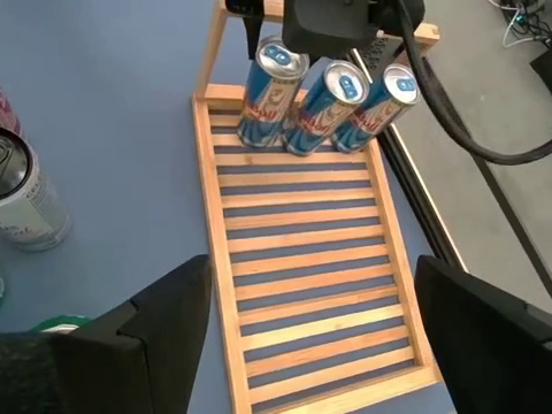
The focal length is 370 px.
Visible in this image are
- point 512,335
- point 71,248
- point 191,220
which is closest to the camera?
point 512,335

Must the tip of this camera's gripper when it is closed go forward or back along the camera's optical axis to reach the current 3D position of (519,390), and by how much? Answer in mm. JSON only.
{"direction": "back", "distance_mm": 44}

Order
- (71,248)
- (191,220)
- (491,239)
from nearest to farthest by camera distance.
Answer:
1. (71,248)
2. (191,220)
3. (491,239)

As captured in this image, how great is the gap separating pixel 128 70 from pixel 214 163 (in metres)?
0.163

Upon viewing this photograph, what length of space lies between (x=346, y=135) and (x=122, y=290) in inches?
12.76

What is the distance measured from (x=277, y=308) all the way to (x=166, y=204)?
17.4 centimetres

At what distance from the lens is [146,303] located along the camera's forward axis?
0.074m

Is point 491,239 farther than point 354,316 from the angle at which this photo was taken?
Yes

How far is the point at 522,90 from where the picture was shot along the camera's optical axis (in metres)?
2.081

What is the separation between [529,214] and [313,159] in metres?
1.735

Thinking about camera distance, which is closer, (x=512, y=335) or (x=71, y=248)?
(x=512, y=335)

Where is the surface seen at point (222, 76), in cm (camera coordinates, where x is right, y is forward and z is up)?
(-7.2, 50.6, 17.7)

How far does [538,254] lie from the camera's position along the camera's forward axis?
1.699 meters

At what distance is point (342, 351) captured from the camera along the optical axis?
17.05 inches

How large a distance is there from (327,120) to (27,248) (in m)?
0.329

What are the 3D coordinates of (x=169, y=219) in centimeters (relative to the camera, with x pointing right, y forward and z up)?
(-11.9, 42.1, -1.4)

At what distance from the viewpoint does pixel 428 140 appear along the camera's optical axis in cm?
168.0

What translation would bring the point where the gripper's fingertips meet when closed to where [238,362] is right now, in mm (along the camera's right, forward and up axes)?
(-51, 271, -140)

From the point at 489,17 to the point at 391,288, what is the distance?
7.931 feet

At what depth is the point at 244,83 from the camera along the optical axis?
51.2cm

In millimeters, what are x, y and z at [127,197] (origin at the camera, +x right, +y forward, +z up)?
(-164, 413, 11)

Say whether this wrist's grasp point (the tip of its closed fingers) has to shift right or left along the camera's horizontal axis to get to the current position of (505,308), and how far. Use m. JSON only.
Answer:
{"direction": "right", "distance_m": 0.032}

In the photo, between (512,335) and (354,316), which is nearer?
(512,335)

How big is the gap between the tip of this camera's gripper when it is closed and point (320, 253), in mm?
360

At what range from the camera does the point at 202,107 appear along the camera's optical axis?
0.458m

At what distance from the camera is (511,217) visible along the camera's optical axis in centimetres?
171.1

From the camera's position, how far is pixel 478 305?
0.246 feet
